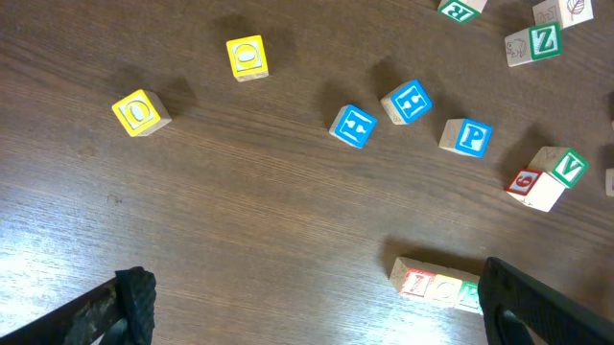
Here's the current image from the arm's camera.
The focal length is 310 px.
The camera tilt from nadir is 9 deg.
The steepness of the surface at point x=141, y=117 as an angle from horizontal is 1 deg.
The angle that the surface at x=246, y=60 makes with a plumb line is 88 deg.
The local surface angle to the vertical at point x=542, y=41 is 89 deg.
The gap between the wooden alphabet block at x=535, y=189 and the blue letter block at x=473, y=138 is 60 millimeters.
